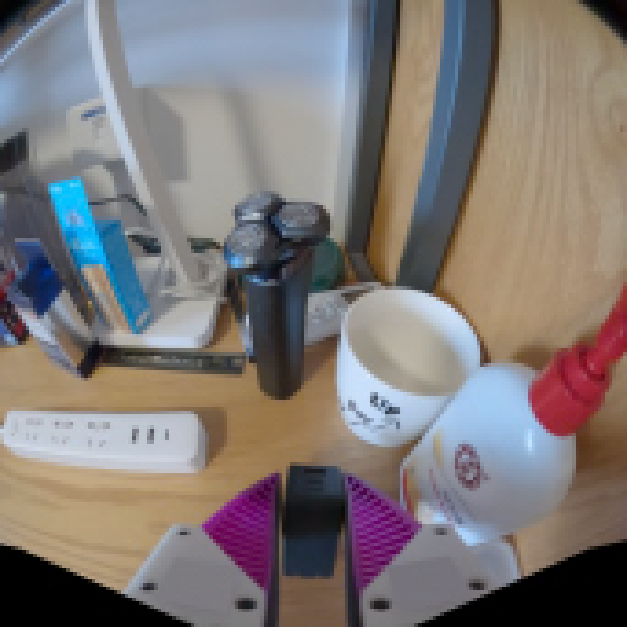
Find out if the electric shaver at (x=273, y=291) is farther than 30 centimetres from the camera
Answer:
No
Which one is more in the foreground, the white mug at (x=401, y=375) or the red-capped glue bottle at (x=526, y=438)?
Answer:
Should be the red-capped glue bottle.
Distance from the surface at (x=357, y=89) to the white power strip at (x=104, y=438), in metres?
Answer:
I'd say 0.424 metres.
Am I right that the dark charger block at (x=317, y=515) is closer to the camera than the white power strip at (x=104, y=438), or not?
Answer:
Yes
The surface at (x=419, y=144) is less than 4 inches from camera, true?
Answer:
No
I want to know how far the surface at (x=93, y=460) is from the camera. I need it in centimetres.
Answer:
18.6 centimetres, roughly.
